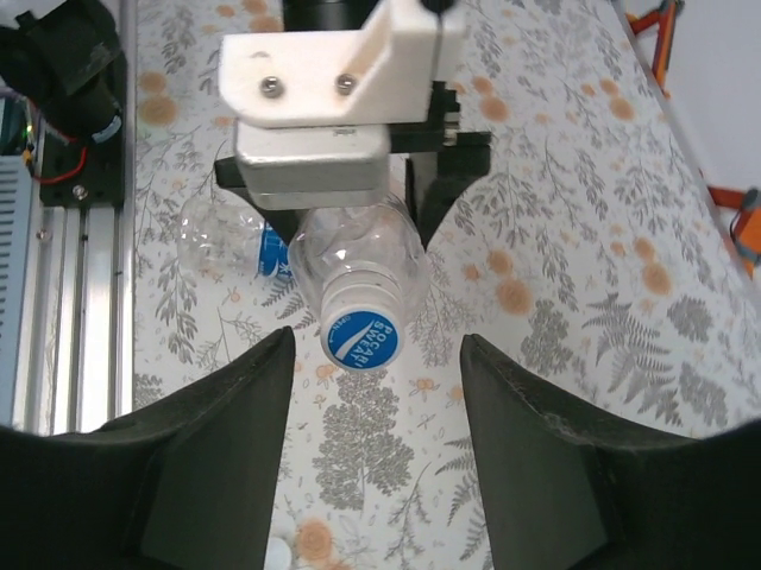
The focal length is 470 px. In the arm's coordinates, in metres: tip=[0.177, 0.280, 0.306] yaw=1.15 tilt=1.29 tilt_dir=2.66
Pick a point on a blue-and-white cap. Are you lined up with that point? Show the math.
Blue-and-white cap: pixel (360, 337)
Where the gripper would land, going straight down: (367, 355)
Gap right in the image ≈ -0.002 m
Gap up in the image ≈ 0.005 m
Image right, in the arm's axes = (cos(yaw), sin(yaw)) = (cos(1.15), sin(1.15)) = (0.408, 0.913)
Image up, in the arm's axes = (-sin(yaw), cos(yaw)) = (-0.913, 0.408)
Move = gap right * image right + gap up * image up = -0.002 * (0.408, 0.913) + 0.005 * (-0.913, 0.408) = (-0.005, 0.000) m
Target = tip + move = (0.177, 0.280) + (-0.005, 0.000) = (0.172, 0.280) m
Distance to move = sqrt((-0.005)^2 + 0.000^2) = 0.005 m
Lined up (within 0.02 m)? 0.005 < 0.02, so yes
